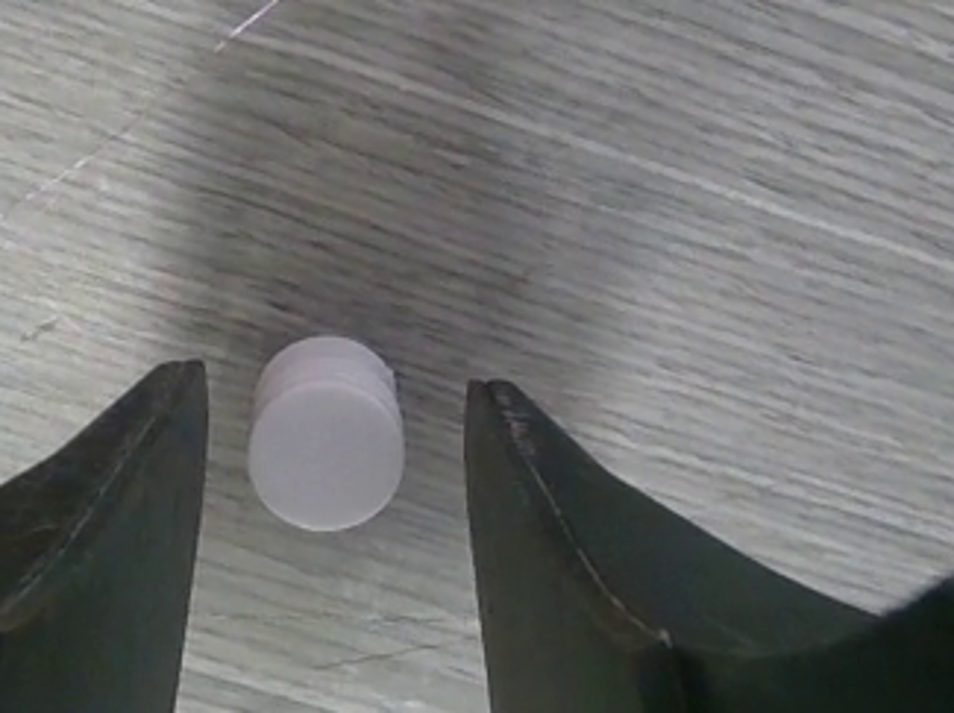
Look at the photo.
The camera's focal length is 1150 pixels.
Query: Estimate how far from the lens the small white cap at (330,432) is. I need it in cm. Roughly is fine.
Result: 14 cm
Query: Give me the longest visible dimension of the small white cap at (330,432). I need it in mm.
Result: 25 mm
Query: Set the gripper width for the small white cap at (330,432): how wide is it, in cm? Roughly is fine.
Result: 2 cm
